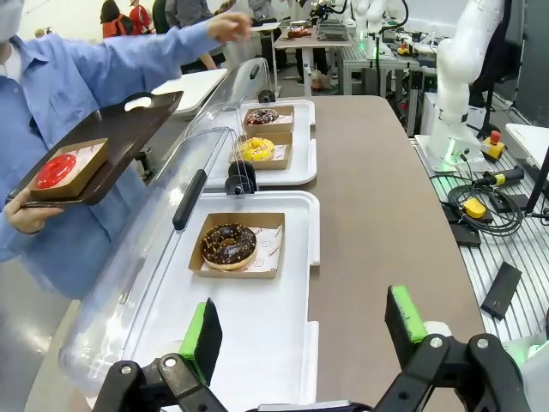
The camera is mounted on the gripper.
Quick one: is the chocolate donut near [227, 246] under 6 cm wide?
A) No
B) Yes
A

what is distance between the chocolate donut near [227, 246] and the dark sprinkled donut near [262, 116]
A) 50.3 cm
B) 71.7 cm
A

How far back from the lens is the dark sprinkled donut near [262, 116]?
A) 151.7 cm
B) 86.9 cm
B

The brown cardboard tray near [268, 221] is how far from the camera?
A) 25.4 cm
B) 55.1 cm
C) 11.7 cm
B

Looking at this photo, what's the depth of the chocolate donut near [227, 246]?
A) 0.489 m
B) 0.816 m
A

